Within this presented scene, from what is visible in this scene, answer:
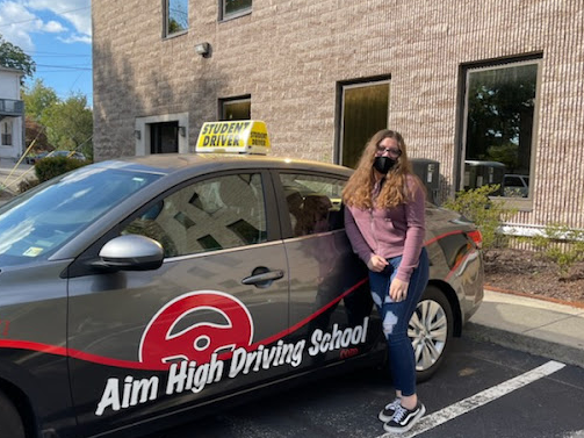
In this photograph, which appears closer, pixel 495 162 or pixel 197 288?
pixel 197 288

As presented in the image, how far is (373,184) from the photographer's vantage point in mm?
3472

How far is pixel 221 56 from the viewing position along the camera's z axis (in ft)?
42.2

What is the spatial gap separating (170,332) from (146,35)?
1392 centimetres

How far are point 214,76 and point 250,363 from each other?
35.6 feet

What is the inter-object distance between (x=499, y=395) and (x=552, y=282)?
10.4 feet

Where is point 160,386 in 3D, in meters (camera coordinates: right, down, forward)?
(-0.62, 0.79, 2.75)

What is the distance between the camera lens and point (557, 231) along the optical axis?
7.38 m

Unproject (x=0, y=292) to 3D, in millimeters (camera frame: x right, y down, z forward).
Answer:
(-1187, 298, 2354)

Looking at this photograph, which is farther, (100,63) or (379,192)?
(100,63)

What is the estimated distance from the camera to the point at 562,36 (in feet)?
25.0

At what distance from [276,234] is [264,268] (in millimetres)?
246

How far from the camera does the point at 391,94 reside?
9601 mm

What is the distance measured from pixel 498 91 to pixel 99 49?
12702 mm

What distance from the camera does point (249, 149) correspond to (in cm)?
416

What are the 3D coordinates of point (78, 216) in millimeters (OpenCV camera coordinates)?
(-1042, -11, 2836)

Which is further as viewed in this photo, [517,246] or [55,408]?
[517,246]

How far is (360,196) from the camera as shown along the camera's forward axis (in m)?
3.44

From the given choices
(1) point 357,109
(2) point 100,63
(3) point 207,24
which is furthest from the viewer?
(2) point 100,63

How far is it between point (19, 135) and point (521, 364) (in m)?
48.4

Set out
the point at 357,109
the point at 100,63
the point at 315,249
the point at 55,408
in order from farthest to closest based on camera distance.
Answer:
1. the point at 100,63
2. the point at 357,109
3. the point at 315,249
4. the point at 55,408

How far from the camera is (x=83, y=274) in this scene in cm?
255

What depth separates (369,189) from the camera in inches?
136
